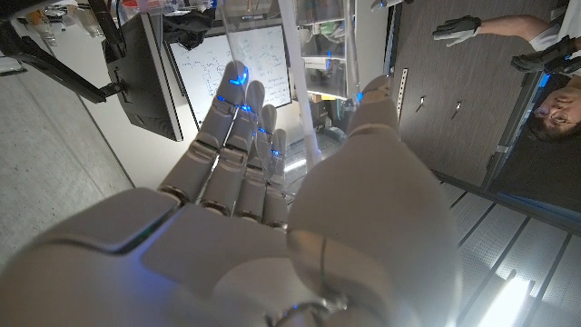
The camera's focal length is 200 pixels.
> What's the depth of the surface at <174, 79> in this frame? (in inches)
Looks like 76.8 in.
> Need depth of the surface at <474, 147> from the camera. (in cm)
Maybe 166.2 cm.
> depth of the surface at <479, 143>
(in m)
1.624 m, roughly.
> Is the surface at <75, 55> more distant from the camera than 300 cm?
No
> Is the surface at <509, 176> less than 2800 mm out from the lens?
Yes
